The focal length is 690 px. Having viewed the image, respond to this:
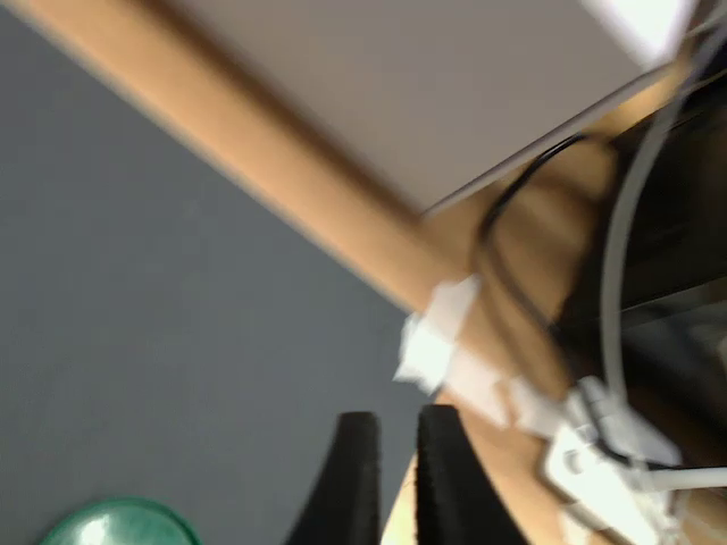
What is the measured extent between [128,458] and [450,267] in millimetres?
260

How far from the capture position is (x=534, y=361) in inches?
20.59

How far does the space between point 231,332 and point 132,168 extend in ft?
0.367

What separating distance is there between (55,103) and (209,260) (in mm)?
122

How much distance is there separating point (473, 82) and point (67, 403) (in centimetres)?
26.5

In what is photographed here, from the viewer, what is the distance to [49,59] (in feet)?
1.324

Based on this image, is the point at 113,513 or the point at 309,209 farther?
the point at 309,209

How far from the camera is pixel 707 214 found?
0.474 m

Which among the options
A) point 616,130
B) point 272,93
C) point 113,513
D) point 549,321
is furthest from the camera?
point 616,130

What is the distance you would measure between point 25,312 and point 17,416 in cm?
5.2

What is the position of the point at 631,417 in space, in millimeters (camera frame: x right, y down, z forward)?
(200, 108, 525)

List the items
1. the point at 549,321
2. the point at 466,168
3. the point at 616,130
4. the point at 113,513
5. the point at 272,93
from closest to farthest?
the point at 113,513, the point at 466,168, the point at 272,93, the point at 549,321, the point at 616,130

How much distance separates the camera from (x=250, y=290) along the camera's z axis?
0.422 metres

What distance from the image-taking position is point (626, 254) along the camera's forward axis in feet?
1.744

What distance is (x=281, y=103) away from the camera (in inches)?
18.76

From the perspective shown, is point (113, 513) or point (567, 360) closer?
point (113, 513)

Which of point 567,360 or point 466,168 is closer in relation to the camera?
point 466,168

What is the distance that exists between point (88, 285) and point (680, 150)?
45.5 centimetres

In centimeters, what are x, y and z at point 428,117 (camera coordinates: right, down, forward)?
(3.6, -9.0, 39.7)

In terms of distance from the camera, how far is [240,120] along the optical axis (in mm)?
457

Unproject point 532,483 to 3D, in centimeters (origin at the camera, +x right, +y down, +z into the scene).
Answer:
(11.6, 14.6, 48.4)

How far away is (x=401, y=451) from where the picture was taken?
1.449 feet

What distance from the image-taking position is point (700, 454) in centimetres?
56.4
